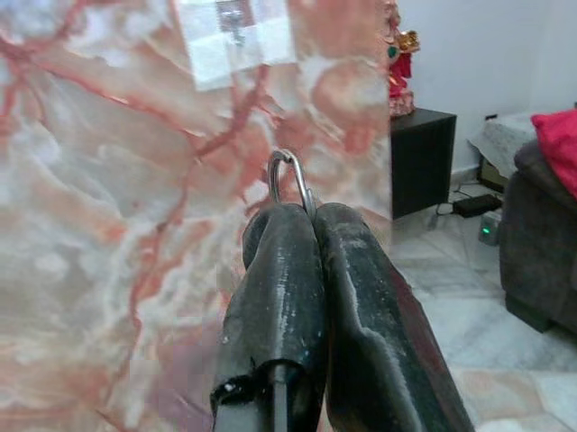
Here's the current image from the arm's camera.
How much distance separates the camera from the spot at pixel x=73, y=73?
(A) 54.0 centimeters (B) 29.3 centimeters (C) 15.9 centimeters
B

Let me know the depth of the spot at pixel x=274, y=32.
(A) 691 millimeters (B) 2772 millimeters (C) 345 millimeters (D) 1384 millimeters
C

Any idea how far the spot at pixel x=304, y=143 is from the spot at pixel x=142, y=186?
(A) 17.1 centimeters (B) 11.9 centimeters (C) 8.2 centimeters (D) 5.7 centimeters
A

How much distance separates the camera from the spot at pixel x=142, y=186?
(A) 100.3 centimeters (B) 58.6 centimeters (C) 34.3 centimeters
C

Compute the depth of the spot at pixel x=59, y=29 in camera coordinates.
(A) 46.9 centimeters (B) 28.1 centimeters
B

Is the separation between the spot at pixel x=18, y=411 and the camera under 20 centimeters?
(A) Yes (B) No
B

